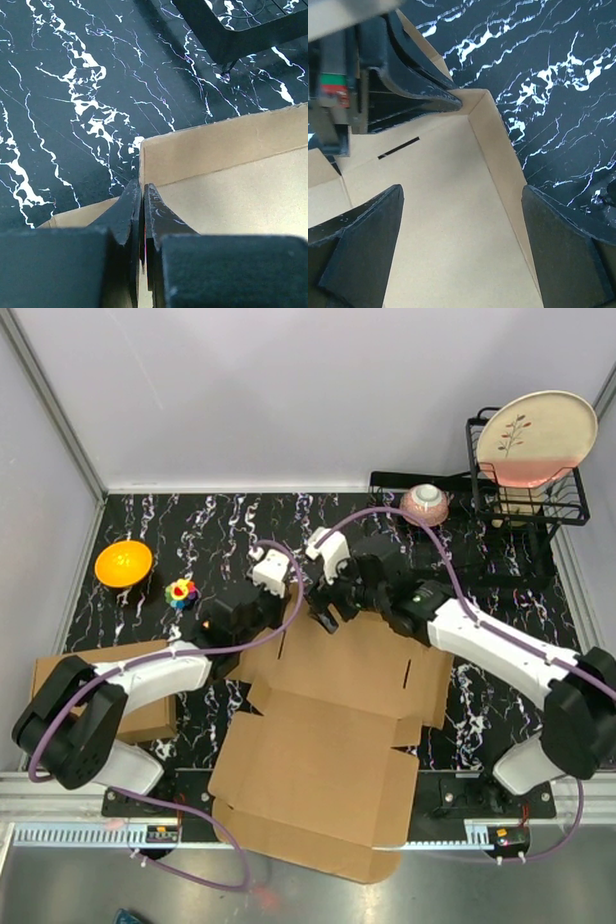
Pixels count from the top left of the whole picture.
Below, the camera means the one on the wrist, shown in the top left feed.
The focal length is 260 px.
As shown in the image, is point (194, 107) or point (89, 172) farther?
point (194, 107)

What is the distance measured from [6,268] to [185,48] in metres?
0.356

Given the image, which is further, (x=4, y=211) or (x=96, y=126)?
(x=96, y=126)

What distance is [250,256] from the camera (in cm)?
3.3

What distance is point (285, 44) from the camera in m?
0.353

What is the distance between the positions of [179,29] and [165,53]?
4.7cm

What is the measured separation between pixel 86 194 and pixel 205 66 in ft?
0.710

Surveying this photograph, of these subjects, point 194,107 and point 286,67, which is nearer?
point 194,107

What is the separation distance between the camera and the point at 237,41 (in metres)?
0.277

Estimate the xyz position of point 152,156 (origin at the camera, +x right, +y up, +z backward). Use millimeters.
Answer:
(-1, -2, -153)

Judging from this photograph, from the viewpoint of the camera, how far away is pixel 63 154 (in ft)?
0.934

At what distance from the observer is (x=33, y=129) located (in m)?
0.295

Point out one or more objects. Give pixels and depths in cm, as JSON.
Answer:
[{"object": "box", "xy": [254, 173], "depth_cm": 21.5}, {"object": "table", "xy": [33, 93], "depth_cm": 31.4}]

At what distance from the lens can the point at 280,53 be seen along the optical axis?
347 mm

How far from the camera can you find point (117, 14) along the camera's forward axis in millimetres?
367

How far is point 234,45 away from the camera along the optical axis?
28.2 centimetres

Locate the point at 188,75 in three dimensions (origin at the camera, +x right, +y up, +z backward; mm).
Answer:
(44, 99, -330)

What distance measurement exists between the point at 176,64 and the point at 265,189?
0.198 meters
